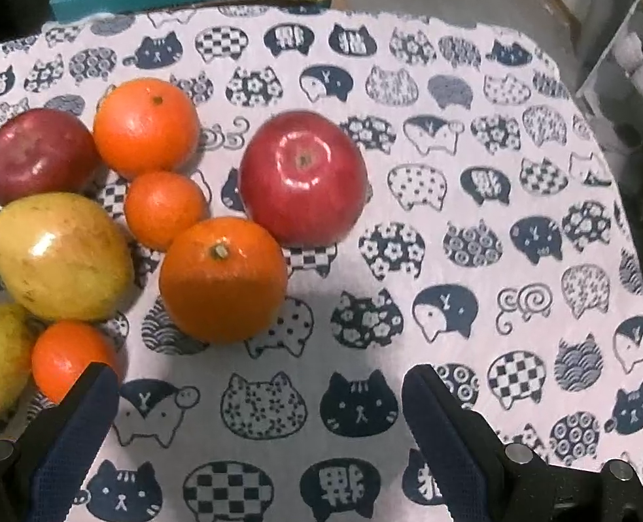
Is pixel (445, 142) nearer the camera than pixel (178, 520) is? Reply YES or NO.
NO
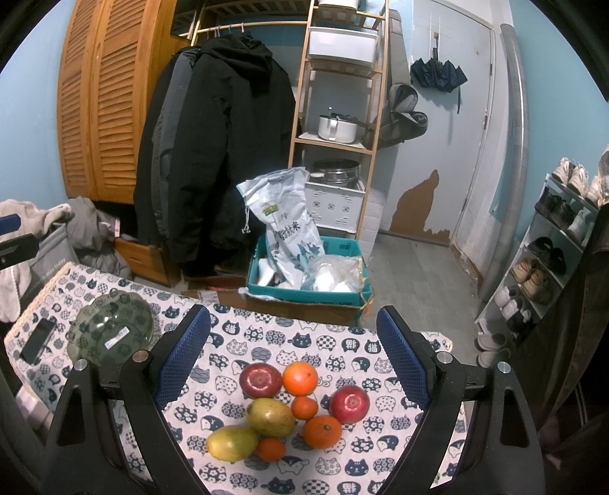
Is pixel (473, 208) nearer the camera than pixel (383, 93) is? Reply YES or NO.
NO
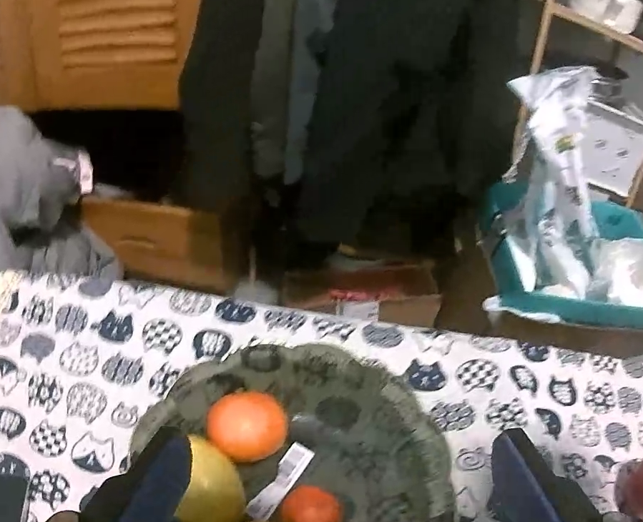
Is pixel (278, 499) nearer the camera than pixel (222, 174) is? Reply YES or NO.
YES
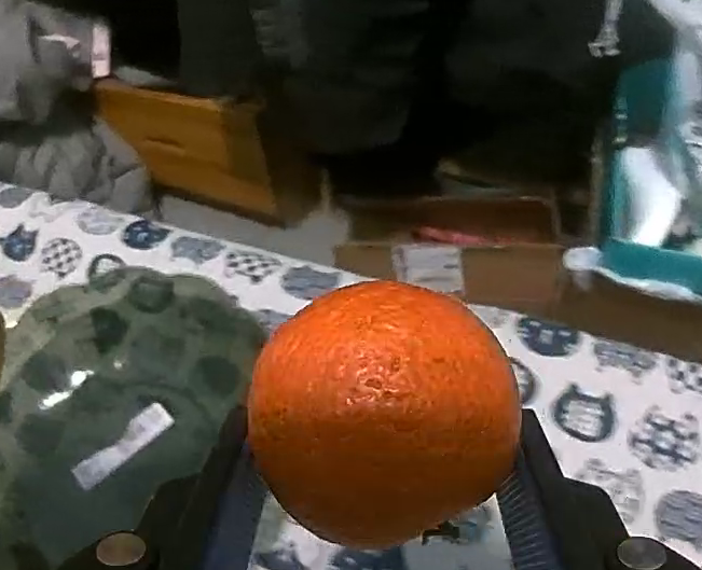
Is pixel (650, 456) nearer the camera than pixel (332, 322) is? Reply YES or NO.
NO
